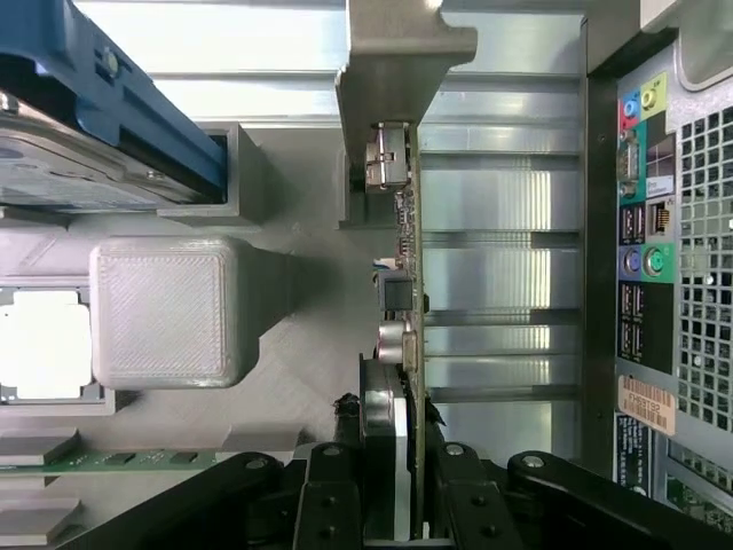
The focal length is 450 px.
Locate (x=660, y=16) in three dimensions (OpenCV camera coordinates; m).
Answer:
(0.109, -0.098, 0.165)

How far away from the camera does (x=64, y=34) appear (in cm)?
7.8

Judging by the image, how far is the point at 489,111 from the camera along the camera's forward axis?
0.748 ft

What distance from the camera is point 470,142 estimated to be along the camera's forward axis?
228mm

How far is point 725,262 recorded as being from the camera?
6.04 inches

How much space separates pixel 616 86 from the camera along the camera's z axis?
21.1cm

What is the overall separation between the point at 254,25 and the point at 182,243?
187mm

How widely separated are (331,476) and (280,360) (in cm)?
13.3

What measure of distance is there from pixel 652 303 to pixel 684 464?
76 mm

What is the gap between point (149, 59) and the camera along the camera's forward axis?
0.730 feet

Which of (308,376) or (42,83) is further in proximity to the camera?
(308,376)

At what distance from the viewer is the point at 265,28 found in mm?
223

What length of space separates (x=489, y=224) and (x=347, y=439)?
5.87 inches

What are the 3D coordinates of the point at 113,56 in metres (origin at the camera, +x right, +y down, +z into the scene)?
(-0.055, -0.049, 0.097)

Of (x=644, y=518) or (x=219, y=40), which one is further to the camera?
(x=219, y=40)

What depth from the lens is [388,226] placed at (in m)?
0.22

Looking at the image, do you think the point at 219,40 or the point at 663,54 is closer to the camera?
the point at 663,54

